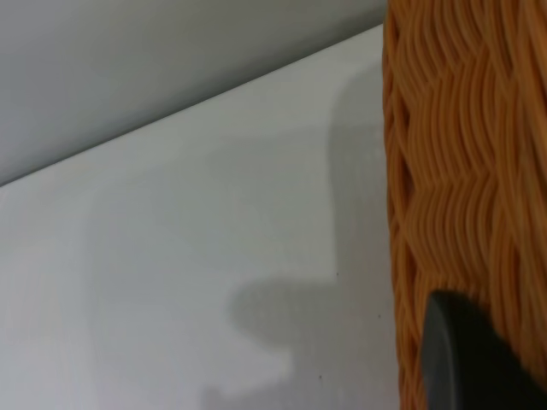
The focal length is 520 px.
In this image, the depth of pixel column 212, row 276 is roughly 308 millimetres.
In this image, the depth of pixel column 250, row 96 is roughly 345 millimetres.
In this image, the depth of pixel column 376, row 92 is roughly 336 millimetres.
In this image, the depth of pixel column 296, row 201 is roughly 318 millimetres.
In this image, the depth of pixel column 49, row 16 is roughly 263 millimetres.
